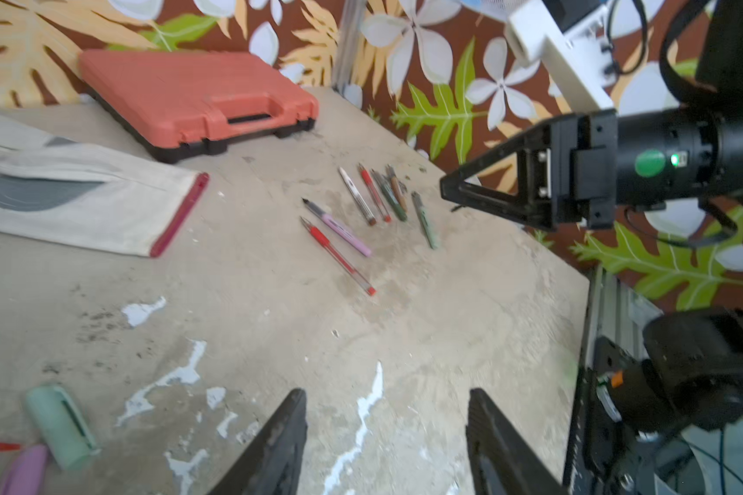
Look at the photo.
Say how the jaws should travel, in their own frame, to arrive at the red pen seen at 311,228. 9.7 cm to the left / 6.9 cm down / 28.2 cm forward
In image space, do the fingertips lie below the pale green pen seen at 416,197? yes
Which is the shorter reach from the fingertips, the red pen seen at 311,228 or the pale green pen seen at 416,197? red pen
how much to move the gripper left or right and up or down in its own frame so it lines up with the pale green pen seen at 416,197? 5.2 cm to the right / 8.0 cm down
